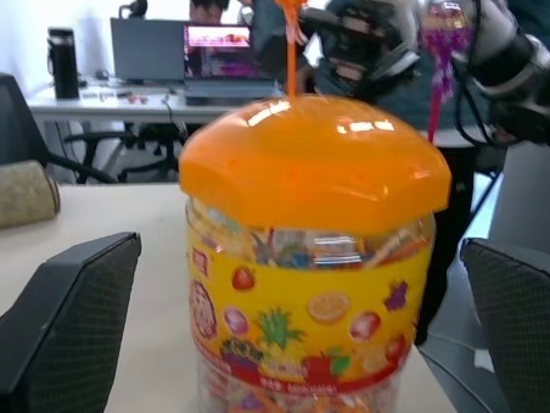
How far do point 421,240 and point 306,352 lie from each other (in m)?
0.08

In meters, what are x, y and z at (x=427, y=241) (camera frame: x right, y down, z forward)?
(0.076, 0.018, 0.239)

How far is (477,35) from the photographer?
1.380 ft

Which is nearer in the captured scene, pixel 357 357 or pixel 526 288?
pixel 526 288

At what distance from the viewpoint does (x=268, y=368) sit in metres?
0.24

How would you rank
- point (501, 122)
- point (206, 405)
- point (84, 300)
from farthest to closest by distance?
point (501, 122)
point (206, 405)
point (84, 300)

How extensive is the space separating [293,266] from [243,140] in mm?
63

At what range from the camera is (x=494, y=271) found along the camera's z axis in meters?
0.09

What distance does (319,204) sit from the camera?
0.665 feet

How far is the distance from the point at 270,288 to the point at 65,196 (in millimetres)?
554

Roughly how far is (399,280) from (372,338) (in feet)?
0.11

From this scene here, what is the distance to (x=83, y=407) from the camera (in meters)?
0.07

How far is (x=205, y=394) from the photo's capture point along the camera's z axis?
0.936 feet

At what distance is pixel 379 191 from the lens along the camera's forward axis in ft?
0.66

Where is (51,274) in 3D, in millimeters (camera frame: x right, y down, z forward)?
(-34, 10, 72)

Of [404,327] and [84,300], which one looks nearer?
[84,300]

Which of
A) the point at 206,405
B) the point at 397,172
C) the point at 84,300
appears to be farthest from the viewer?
the point at 206,405

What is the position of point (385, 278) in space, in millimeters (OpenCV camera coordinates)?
(52, 34, 225)

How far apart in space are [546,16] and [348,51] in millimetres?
606

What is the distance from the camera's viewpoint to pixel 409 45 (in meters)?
0.39

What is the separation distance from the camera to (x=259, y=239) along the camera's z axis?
0.716 feet

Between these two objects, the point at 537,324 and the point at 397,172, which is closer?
the point at 537,324

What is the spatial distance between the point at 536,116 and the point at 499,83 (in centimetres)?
4.7
